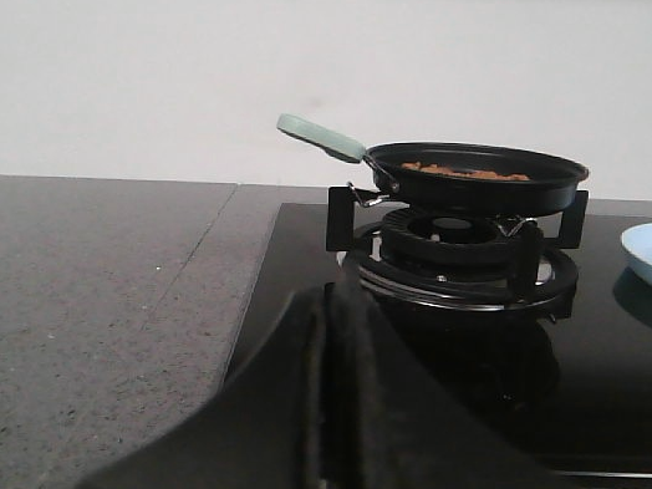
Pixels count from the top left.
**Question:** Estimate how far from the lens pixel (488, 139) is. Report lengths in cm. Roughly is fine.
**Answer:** Pixel (488, 139) lies at roughly 73 cm from the camera.

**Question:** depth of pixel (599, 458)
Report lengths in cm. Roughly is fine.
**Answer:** Along the camera's viewing axis, pixel (599, 458) is 28 cm out.

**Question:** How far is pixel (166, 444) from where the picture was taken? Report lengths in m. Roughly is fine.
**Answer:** Pixel (166, 444) appears at a camera distance of 0.07 m.

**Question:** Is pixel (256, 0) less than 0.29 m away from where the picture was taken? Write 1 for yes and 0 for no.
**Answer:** 0

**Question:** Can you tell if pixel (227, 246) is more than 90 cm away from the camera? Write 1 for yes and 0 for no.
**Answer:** 0

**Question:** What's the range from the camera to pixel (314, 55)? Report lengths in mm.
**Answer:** Relative to the camera, pixel (314, 55) sits at a depth of 693 mm.

